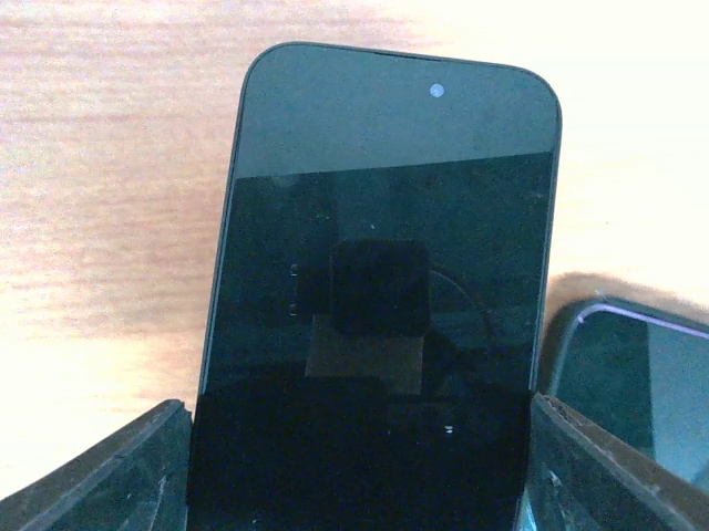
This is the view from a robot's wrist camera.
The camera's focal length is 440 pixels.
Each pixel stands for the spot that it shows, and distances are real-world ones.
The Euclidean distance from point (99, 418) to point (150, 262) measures 5 centimeters.
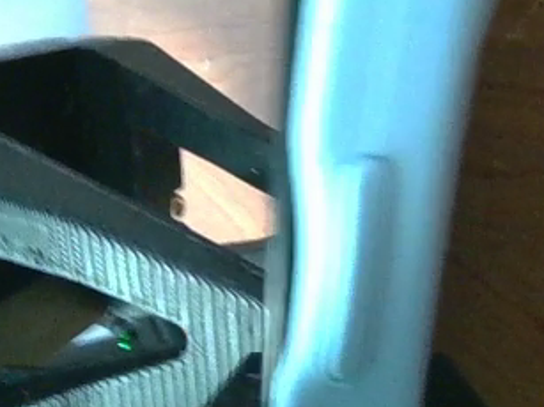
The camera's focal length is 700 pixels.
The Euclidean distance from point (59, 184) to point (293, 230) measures 5 centimeters.
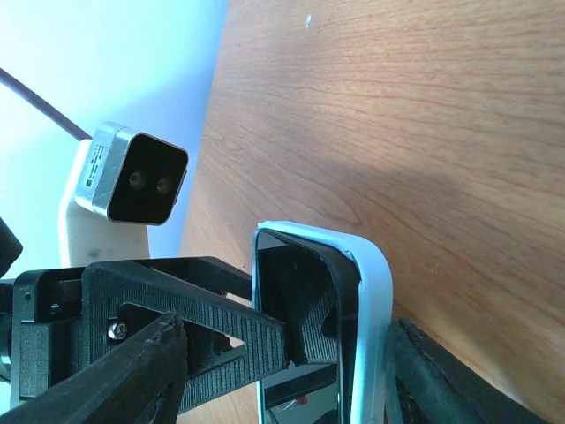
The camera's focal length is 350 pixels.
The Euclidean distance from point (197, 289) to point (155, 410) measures 5 centimeters.
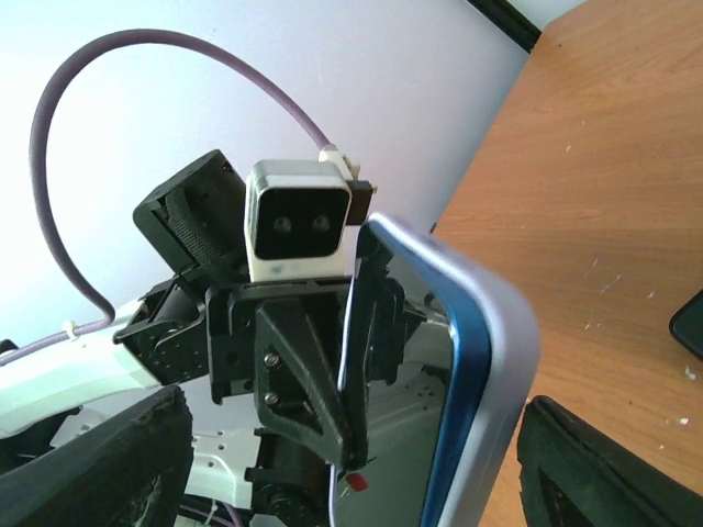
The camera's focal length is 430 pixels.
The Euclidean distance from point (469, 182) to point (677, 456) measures 49 centimeters.
